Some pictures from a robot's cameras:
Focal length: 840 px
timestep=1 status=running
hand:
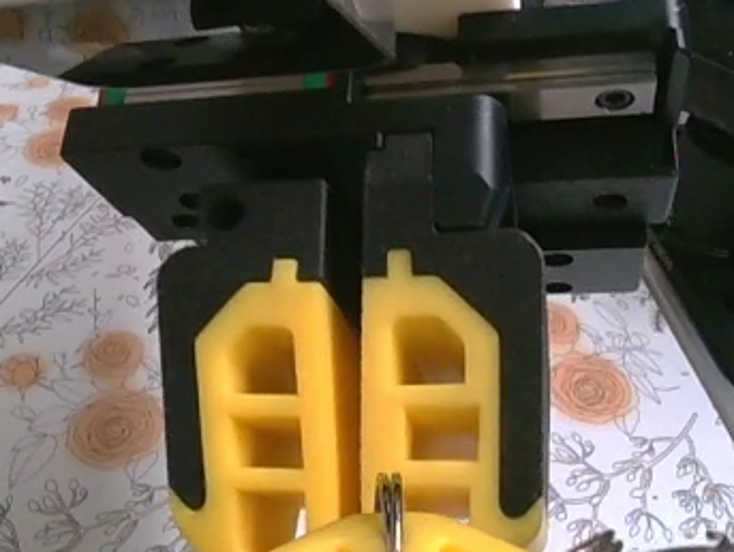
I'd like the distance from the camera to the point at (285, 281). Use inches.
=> 4.8 in.
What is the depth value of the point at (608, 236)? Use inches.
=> 6.1 in.
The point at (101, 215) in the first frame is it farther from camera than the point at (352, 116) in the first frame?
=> Yes.
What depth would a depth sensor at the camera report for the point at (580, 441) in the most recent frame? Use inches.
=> 13.7 in.
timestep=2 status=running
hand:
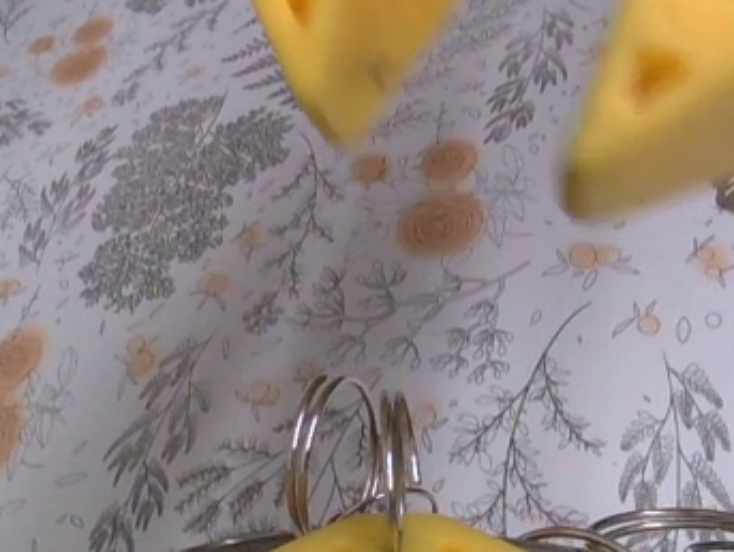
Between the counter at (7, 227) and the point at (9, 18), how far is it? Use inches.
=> 10.0 in.
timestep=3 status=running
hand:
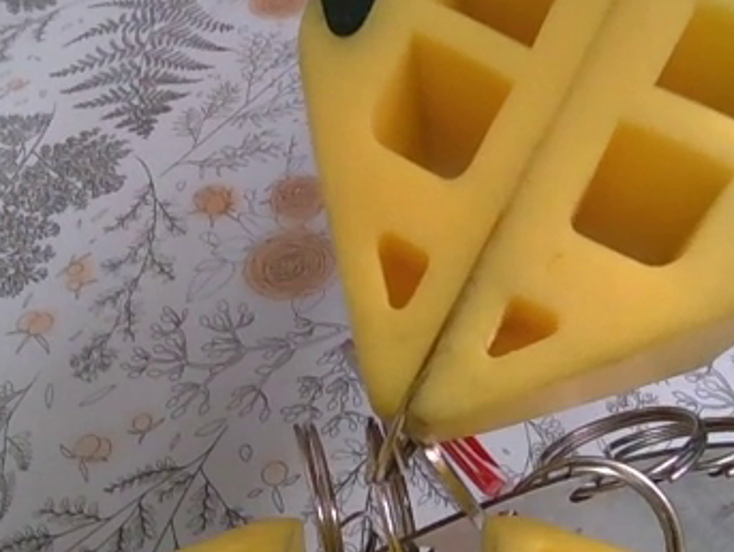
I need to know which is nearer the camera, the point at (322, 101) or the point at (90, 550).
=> The point at (322, 101).
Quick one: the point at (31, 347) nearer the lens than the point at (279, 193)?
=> Yes.
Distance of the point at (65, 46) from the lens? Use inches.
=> 18.9 in.
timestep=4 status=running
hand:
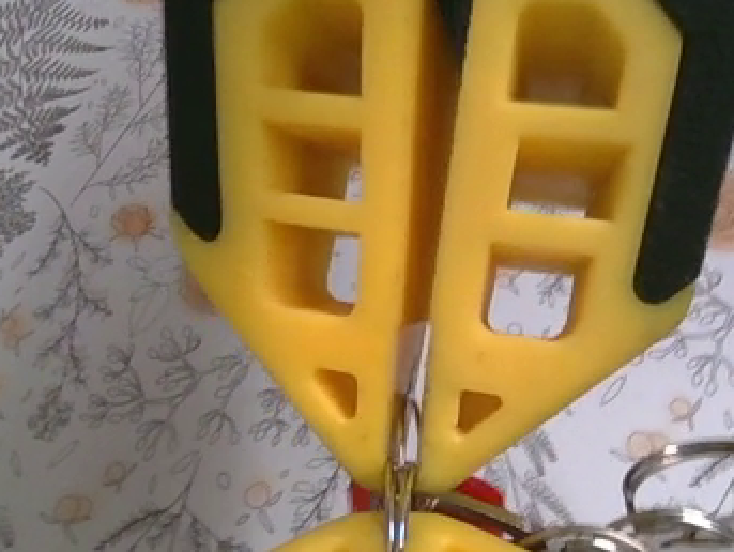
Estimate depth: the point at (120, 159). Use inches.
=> 15.6 in.
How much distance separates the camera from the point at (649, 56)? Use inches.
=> 3.0 in.
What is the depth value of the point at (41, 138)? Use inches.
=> 16.2 in.
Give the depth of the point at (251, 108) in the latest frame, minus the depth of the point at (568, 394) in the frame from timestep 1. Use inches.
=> -11.0 in.
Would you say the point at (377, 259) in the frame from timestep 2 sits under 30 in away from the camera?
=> Yes.
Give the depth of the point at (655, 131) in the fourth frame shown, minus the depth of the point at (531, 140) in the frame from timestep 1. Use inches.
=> -2.5 in.
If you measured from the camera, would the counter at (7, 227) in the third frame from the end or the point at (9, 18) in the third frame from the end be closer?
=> The counter at (7, 227) in the third frame from the end.
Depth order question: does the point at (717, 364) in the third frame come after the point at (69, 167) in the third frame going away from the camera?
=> No.
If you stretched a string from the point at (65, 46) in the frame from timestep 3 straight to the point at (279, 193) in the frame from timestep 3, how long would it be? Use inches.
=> 7.6 in.
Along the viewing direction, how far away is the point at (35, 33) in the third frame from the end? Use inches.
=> 23.4 in.
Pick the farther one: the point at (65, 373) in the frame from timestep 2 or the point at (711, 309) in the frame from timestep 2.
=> The point at (65, 373) in the frame from timestep 2.
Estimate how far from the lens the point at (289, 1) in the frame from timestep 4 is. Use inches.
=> 3.2 in.
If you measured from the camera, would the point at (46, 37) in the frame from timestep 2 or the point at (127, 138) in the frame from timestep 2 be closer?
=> The point at (127, 138) in the frame from timestep 2.
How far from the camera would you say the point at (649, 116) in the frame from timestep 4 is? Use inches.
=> 3.0 in.
